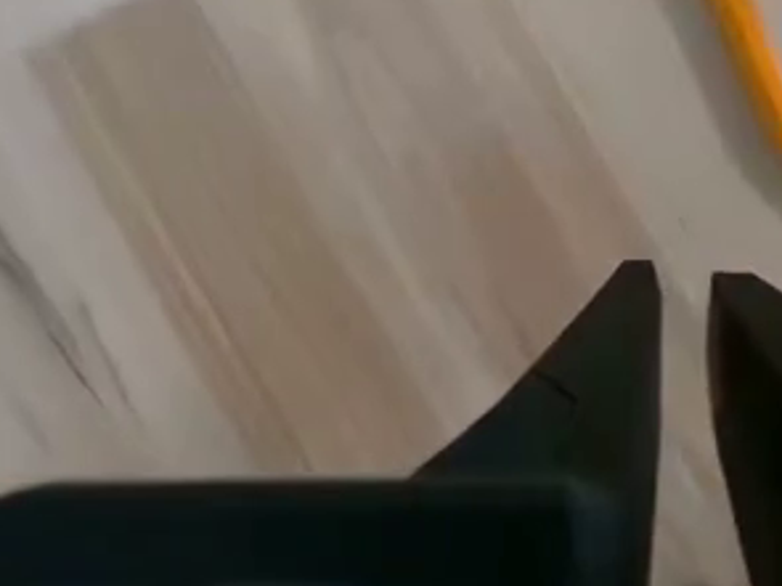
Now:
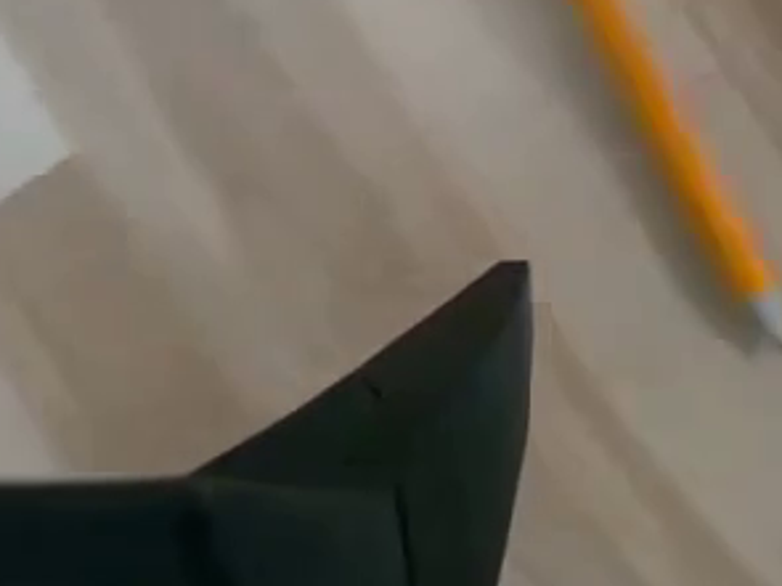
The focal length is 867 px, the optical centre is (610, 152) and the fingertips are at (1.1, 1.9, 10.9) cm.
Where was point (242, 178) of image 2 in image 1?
[331, 6]
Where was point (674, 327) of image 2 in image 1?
[722, 180]
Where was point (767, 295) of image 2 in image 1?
out of view
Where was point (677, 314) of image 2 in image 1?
[723, 167]
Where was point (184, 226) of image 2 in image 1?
[273, 45]
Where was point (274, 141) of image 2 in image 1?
out of view
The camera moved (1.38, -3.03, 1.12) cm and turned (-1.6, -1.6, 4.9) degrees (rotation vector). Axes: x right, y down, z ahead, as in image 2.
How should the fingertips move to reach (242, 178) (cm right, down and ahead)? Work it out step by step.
Same point in image 1: (331, 6)
Lens distortion: small
Without the rotation = (331, 6) rotated by (1.6, 1.6, -4.9) degrees = (344, 6)
Disparity in y = 6 - 178 = -172 px
Pixels from centre = 6 - 152 = -146 px
Depth = (focal length · move down - pixels from centre · move ahead) / disparity = (867 · (-3.03) - (-146) · 1.12) / (-172) = (-2627.01 - (-163.52)) / (-172) = -2463.49 / (-172) = 14.3 cm
Right of the camera = (x - centre x) · depth / focal length = (242 - 610) · 14.3 / 867 = -6.1 cm
Down from the camera = (y - centre y) · depth / focal length = (178 - 152) · 14.3 / 867 = 0.4 cm
Offset = (right, down, depth) - fingertips = (-6.1, 0.4, 14.3) - (1.1, 1.9, 10.9) = (-7.2, -1.5, 3.4) cm
Between the fingers? no
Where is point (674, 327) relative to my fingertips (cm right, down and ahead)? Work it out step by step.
Same point in image 1: (722, 180)
Lens distortion: small
Without the rotation = (722, 180) rotated by (1.6, 1.6, -4.9) degrees = (748, 145)
Disparity in y = 145 - 327 = -182 px
Pixels from centre = 145 - 152 = -7 px
Depth = (focal length · move down - pixels from centre · move ahead) / disparity = (867 · (-3.03) - (-7) · 1.12) / (-182) = (-2627.01 - (-7.84)) / (-182) = -2619.17 / (-182) = 14.4 cm
Right of the camera = (x - centre x) · depth / focal length = (674 - 610) · 14.4 / 867 = 1.1 cm
Down from the camera = (y - centre y) · depth / focal length = (327 - 152) · 14.4 / 867 = 2.9 cm
Offset = (right, down, depth) - fingertips = (1.1, 2.9, 14.4) - (1.1, 1.9, 10.9) = (0.0, 1.0, 3.5) cm
Between the fingers? no
